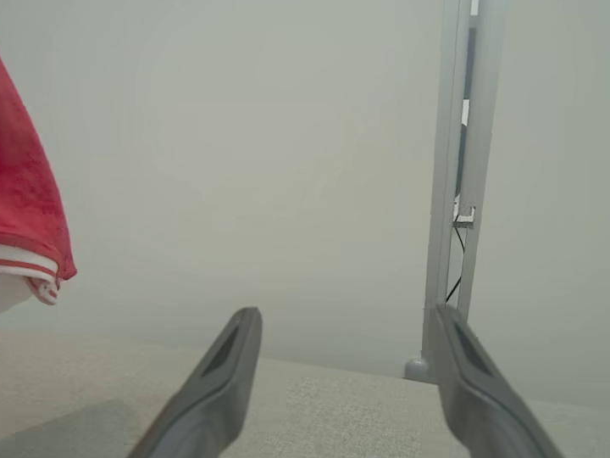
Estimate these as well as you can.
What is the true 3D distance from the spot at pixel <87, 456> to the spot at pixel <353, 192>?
0.478 m.
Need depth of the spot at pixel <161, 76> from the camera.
0.710 m.
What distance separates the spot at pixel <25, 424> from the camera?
0.344 m.
